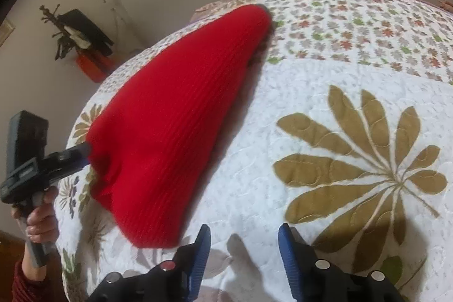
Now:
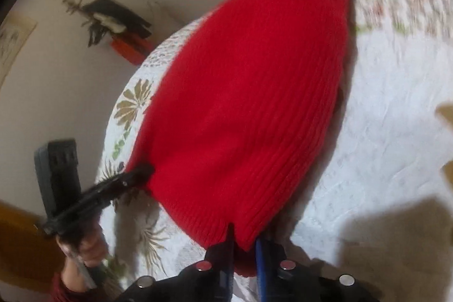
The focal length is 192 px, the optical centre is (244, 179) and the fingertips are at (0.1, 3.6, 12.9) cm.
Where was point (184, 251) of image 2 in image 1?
[116, 240]
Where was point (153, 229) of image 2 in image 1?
[98, 228]
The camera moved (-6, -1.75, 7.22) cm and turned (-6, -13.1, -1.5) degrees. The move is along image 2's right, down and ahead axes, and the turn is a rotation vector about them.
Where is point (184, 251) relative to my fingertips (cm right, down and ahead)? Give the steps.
Same point in image 1: (116, 240)
Lens distortion: too large to triangulate
Estimated depth: about 17.1 cm
Right of the camera: about -5.9 cm
Down from the camera: about 7.0 cm
Offset = (right, down, depth) - fingertips = (-5.9, 7.0, 17.1) - (0.1, 3.6, 12.9) = (-6.0, 3.4, 4.2) cm
Between the fingers? no
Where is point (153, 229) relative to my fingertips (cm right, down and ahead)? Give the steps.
Same point in image 1: (98, 228)
Lens distortion: too large to triangulate
Estimated depth: about 20.8 cm
Right of the camera: about -11.0 cm
Down from the camera: about 6.1 cm
Offset = (right, down, depth) - fingertips = (-11.0, 6.1, 20.8) - (0.1, 3.6, 12.9) = (-11.1, 2.5, 7.9) cm
Between the fingers? no
